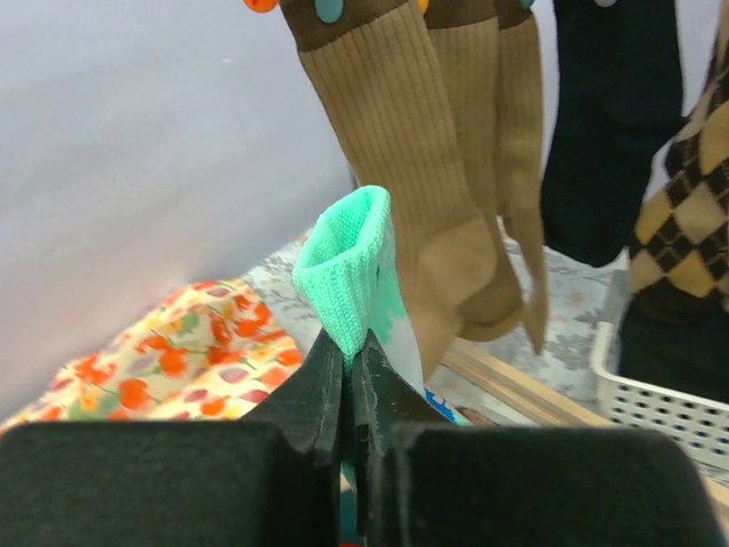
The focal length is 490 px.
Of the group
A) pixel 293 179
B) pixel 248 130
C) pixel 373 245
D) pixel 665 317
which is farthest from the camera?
pixel 293 179

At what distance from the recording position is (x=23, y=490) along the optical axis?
31 millimetres

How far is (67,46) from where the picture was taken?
0.527 meters

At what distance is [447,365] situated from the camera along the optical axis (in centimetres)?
53.5

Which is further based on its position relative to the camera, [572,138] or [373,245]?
[572,138]

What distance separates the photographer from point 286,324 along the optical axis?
0.636 metres

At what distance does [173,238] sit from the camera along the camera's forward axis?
685 mm

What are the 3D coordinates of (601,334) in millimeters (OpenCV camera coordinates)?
(206, 53, 432)

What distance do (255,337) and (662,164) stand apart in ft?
1.491

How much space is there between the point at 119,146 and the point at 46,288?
0.640ft

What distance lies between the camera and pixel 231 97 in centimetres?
68.4

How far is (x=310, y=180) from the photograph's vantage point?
831mm

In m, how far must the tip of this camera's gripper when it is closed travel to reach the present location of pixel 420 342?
0.187

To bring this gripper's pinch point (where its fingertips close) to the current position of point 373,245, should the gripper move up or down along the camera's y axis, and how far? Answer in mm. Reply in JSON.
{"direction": "up", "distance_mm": 27}

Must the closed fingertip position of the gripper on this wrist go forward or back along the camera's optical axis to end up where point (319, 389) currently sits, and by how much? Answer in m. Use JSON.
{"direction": "back", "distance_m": 0.055}

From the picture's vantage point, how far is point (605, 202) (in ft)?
1.323

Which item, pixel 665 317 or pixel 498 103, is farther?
pixel 665 317

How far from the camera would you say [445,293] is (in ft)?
1.014

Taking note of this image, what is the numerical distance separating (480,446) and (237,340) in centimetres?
60.2

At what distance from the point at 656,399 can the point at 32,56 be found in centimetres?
67.7

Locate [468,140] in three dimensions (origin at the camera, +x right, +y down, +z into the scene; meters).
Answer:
(0.072, -0.091, 0.342)

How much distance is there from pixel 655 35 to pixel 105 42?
0.548 meters

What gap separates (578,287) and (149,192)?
557 mm

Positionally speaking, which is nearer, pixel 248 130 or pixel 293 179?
pixel 248 130

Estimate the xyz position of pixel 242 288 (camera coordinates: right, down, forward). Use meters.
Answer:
(-0.173, 0.022, 0.690)

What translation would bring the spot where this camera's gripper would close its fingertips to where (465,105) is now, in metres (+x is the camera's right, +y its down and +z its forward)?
(0.071, -0.130, 0.177)

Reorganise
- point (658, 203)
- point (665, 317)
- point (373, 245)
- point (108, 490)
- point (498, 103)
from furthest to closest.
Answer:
point (665, 317) → point (658, 203) → point (498, 103) → point (373, 245) → point (108, 490)
